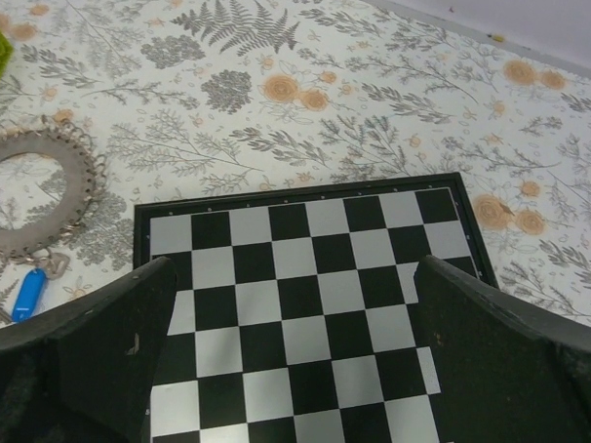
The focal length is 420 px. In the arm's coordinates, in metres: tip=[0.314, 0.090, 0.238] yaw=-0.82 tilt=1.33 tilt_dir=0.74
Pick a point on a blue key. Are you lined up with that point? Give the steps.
Blue key: at (33, 284)
Going straight down, the gripper lands at: (287, 352)
Error right in the image: about -0.223 m
Error up in the image: about 0.057 m
Image right, in the arm's axes = (cos(yaw), sin(yaw)) = (cos(-0.82), sin(-0.82)) = (0.682, -0.731)
Image up, in the arm's axes = (-sin(yaw), cos(yaw)) = (0.731, 0.682)
Move = error right * image right + error up * image up = -0.223 * (0.682, -0.731) + 0.057 * (0.731, 0.682) = (-0.110, 0.202) m
Goal = tip + move = (0.314, 0.090) + (-0.110, 0.202) = (0.204, 0.292) m
Length of the move = sqrt((-0.110)^2 + 0.202^2) = 0.230 m
Lined up (within 0.02 m)? 0.230 >= 0.02, so no
